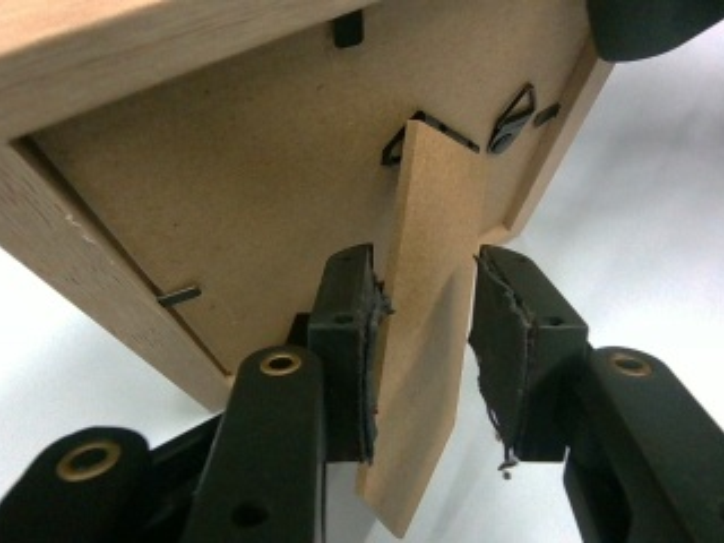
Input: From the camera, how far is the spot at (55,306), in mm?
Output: Maybe 168 mm.
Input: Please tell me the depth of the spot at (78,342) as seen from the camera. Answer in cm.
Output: About 16.1 cm.
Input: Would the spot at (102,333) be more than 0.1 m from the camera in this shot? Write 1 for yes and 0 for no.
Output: 1
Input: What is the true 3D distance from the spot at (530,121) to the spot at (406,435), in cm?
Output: Roughly 9.1 cm in a straight line.
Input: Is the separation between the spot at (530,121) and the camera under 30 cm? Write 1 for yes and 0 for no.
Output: 1
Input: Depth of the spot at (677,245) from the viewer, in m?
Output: 0.172 m or so.
